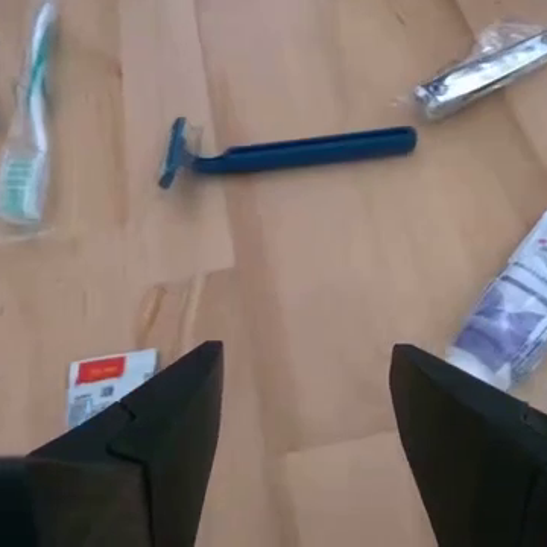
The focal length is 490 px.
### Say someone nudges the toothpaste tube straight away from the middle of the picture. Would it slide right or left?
Right.

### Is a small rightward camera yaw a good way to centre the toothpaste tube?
Yes.

